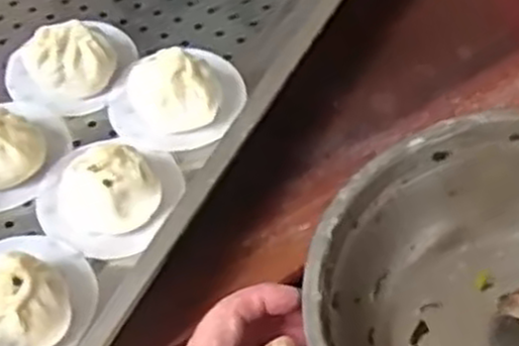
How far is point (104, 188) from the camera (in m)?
0.438
